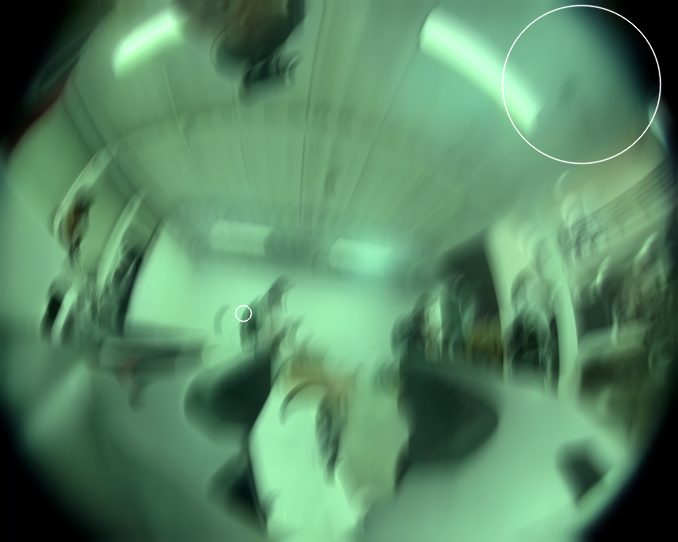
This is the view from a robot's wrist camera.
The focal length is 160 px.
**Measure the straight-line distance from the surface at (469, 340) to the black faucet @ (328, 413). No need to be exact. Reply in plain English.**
Taking depth into account, the surface at (469, 340) and the black faucet @ (328, 413) are 2.5 metres apart.

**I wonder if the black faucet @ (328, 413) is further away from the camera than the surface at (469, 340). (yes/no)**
No.

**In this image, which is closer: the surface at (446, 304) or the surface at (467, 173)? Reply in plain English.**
In the depth comparison of the surface at (446, 304) and the surface at (467, 173), the closer one is the surface at (467, 173).

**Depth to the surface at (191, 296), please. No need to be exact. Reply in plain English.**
Relative to the camera, the surface at (191, 296) sits at a depth of 3.0 metres.

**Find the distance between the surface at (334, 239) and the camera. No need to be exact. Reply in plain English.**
The range from the camera to the surface at (334, 239) is 3.0 metres.

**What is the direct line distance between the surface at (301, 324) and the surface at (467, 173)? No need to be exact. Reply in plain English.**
Going straight from the surface at (301, 324) to the surface at (467, 173) covers 3.9 metres.

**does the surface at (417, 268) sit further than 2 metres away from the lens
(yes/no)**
Yes.

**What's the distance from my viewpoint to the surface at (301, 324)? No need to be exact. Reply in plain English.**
From the viewpoint of this photo, the surface at (301, 324) is 3.4 metres away.

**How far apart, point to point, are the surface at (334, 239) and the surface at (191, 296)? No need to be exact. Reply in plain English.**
The distance of the surface at (334, 239) from the surface at (191, 296) is about 3.6 metres.

